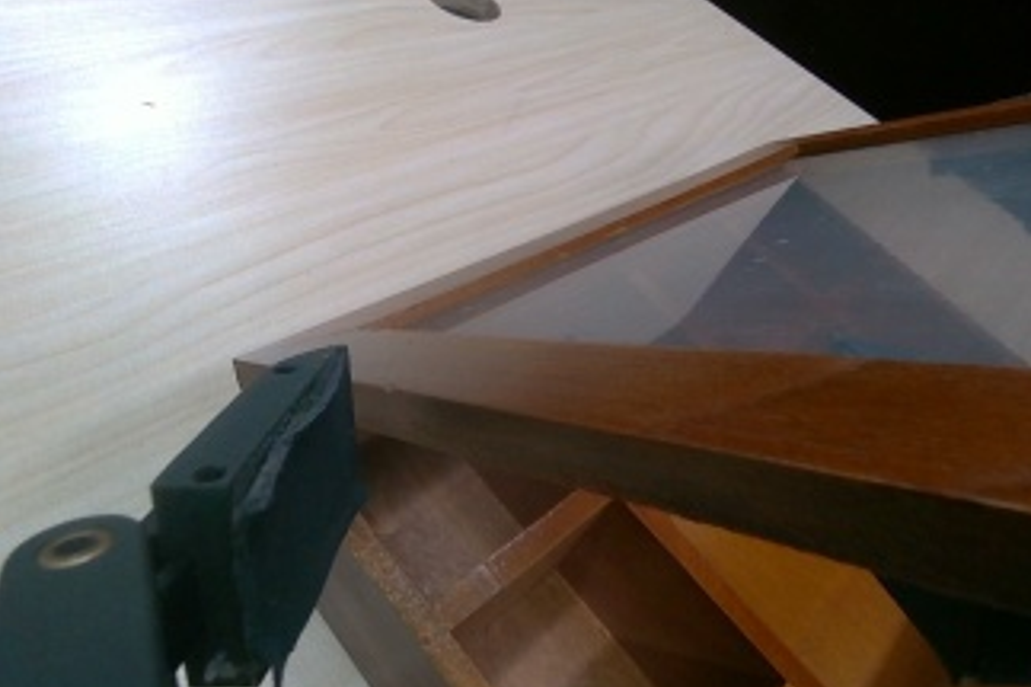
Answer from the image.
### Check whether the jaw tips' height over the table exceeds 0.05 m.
yes

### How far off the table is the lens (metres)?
0.198 m

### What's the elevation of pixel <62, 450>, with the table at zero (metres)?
0.000 m

